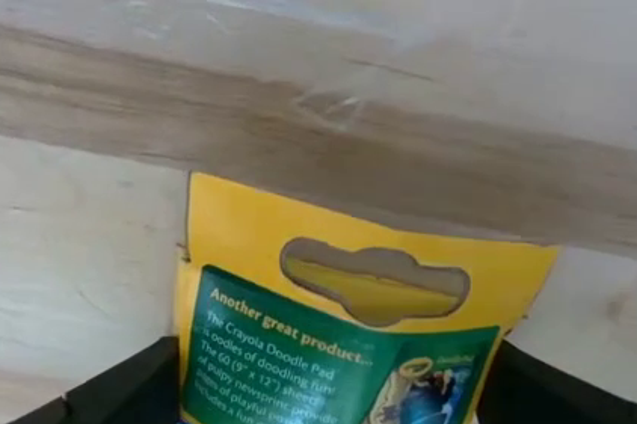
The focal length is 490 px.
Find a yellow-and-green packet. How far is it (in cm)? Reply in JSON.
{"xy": [347, 376], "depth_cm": 8.4}
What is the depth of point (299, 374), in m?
0.085
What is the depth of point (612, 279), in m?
0.100
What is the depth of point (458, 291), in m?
0.083
